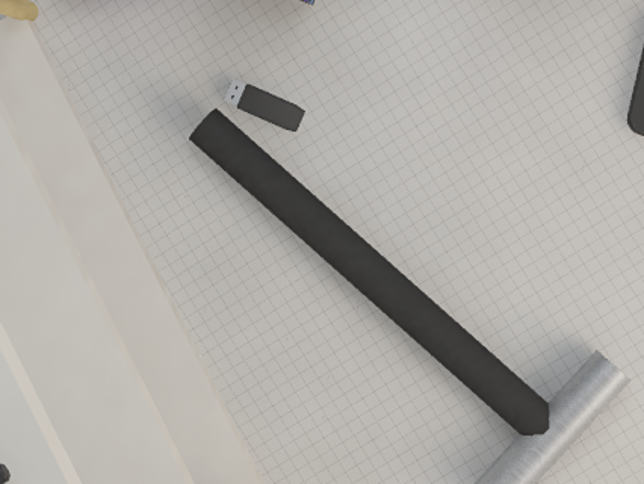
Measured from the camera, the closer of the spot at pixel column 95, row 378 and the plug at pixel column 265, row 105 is the spot at pixel column 95, row 378.
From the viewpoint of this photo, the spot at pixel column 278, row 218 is 93 cm away.
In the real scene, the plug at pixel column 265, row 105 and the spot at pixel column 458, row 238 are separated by 14 cm, point to point.
